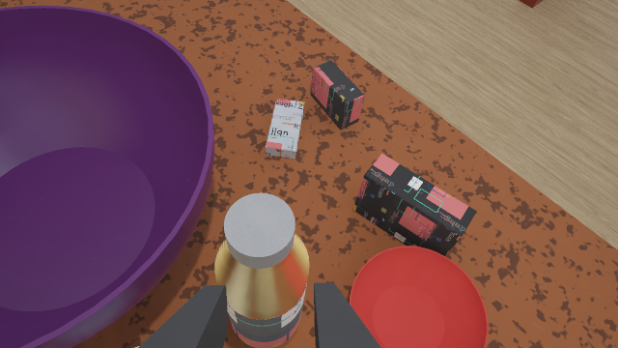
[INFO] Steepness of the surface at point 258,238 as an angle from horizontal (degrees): 0
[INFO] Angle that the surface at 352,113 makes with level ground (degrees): 90
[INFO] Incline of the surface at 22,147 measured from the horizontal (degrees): 41
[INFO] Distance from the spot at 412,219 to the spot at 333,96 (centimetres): 13.8
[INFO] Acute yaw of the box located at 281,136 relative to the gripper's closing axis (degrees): 81
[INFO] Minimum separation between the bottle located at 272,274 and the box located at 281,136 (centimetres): 11.6
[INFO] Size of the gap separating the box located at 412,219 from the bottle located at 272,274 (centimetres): 8.8
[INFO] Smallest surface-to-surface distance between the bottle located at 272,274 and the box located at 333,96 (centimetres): 16.0
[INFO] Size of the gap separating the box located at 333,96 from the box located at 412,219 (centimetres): 6.8
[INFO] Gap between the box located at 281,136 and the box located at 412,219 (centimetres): 6.9
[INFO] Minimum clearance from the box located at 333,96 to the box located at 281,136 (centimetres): 1.6
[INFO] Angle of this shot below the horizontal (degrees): 57
